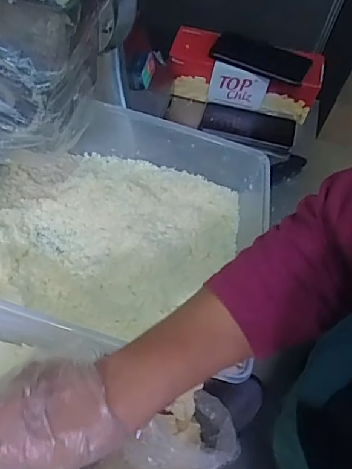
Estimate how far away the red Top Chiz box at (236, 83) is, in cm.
82.7
